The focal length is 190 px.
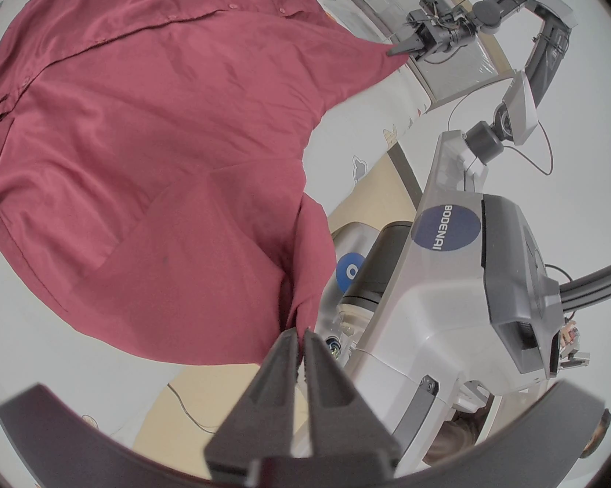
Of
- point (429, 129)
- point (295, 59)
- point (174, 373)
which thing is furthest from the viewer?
point (429, 129)

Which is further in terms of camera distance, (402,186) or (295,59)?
(402,186)

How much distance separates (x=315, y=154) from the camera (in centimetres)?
20.9

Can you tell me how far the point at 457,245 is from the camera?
0.15m

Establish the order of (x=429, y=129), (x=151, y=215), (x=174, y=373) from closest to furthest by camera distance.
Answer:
(x=151, y=215) < (x=174, y=373) < (x=429, y=129)

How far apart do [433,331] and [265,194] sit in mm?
177

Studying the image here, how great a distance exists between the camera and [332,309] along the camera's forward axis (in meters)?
0.36

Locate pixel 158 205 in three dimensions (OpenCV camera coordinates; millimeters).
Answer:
(-87, -22, 94)

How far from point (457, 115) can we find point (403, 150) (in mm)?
351

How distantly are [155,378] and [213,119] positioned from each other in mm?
206

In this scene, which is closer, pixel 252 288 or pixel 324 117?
pixel 252 288

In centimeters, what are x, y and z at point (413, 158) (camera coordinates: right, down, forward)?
(60.7, -47.1, 92.4)

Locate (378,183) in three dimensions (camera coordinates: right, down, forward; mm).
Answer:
(383, -315, 939)

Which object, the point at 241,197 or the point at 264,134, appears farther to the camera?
the point at 264,134

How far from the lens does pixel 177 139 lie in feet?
0.33

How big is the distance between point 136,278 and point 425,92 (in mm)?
1012

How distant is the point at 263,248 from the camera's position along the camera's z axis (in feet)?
0.42

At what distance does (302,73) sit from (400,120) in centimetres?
30.9

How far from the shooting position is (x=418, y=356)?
0.437ft

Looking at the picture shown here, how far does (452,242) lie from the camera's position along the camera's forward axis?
0.523ft

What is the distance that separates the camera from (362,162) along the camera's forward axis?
10.42 inches

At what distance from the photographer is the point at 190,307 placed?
95mm

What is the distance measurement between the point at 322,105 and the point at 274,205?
0.16 m
